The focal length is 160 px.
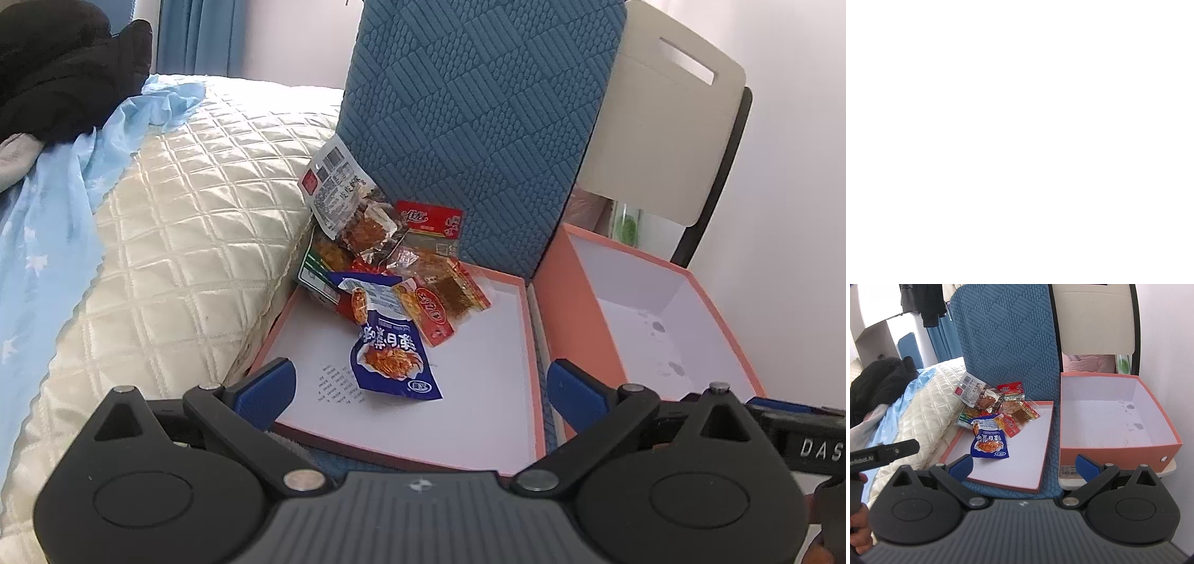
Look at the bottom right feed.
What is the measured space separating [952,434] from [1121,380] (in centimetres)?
62.2

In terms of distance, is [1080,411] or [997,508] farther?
[1080,411]

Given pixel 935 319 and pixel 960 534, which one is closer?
pixel 960 534

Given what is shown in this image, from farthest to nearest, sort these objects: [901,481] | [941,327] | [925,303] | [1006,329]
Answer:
[941,327] → [925,303] → [1006,329] → [901,481]

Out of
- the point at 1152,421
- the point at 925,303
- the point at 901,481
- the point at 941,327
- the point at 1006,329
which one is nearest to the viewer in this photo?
the point at 901,481

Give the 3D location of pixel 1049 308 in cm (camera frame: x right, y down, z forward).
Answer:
(7.1, -33.2, 39.5)

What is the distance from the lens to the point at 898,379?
0.62 m

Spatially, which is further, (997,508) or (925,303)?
(925,303)

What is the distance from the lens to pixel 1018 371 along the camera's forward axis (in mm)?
556

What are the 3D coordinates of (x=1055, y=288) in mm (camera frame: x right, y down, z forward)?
(96, -424, 384)

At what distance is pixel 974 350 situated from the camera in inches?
20.84

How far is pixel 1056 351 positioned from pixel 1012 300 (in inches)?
8.79

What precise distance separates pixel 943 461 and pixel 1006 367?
0.39 meters

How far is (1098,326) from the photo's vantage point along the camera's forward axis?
0.43 meters

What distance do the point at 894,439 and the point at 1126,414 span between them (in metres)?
0.78

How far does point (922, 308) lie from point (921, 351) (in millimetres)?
1092

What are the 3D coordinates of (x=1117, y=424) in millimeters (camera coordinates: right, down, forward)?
(289, 20, 448)

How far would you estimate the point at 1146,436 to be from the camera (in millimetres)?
385

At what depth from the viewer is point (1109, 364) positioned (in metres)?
0.98

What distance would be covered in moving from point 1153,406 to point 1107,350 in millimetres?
252

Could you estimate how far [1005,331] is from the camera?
47.3cm

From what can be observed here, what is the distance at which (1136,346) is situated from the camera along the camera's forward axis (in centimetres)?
42.5

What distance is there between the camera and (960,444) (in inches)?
20.52
